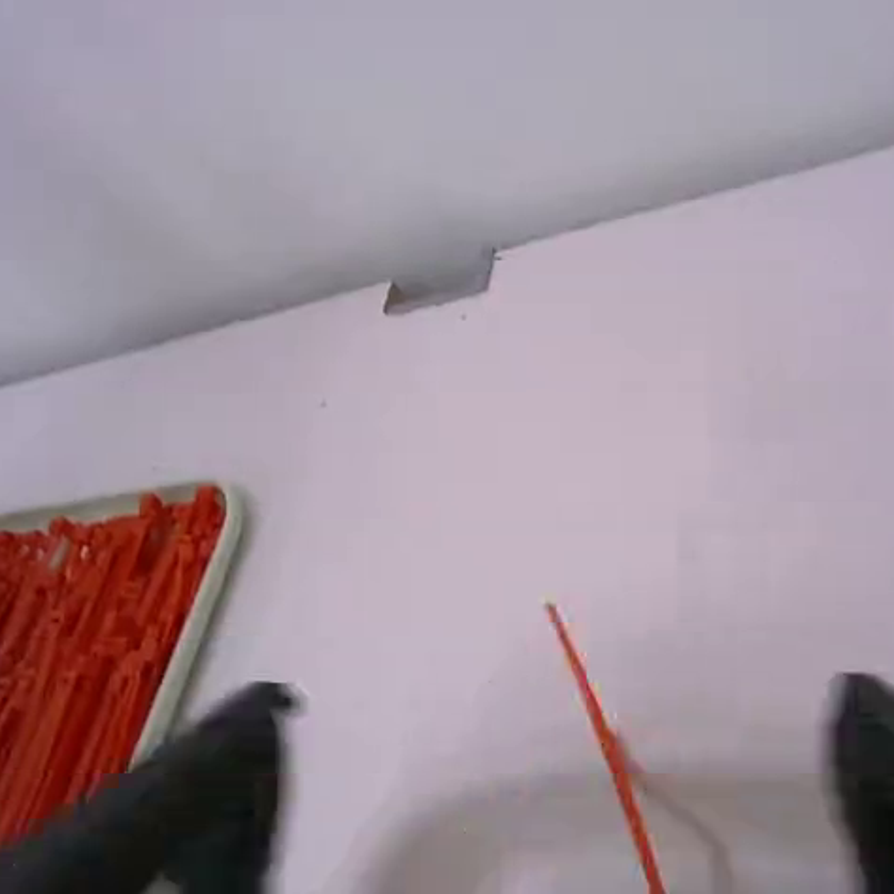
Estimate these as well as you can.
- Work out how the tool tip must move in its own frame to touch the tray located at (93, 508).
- Go 24.9 cm to the left, 12.5 cm down and 26.5 cm forward.
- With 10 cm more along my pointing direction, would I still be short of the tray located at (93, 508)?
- yep
